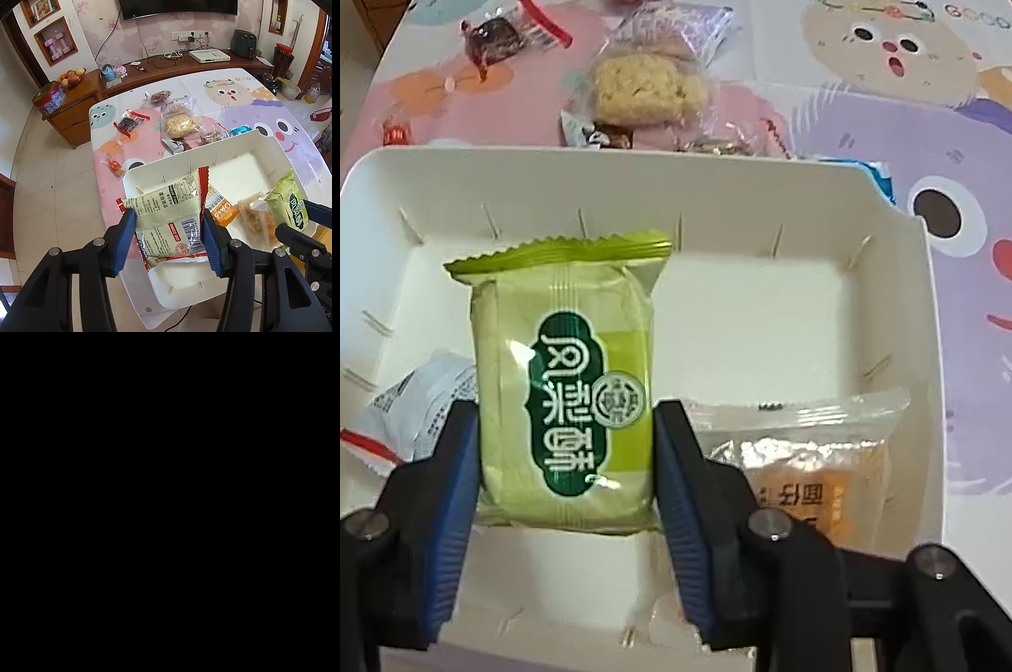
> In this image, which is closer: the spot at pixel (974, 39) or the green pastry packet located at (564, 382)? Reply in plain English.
The green pastry packet located at (564, 382), by the look of it.
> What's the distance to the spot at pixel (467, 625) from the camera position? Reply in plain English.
It's roughly 8.9 inches from the lens.
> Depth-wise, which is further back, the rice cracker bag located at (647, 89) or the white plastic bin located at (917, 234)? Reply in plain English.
That would be the rice cracker bag.
